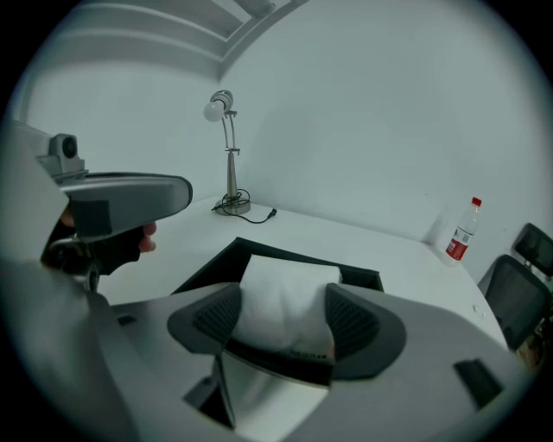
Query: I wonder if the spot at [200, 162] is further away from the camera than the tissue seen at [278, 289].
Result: Yes
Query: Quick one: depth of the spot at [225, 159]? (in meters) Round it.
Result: The depth is 0.65 meters.
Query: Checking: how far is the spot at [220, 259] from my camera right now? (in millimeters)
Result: I'd say 159 millimeters.
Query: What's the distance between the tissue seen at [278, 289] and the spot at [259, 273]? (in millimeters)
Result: Around 20 millimeters, point to point.
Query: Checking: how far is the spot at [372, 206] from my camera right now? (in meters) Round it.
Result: The spot at [372, 206] sits about 0.41 meters away.
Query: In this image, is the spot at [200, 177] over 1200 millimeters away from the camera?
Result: No
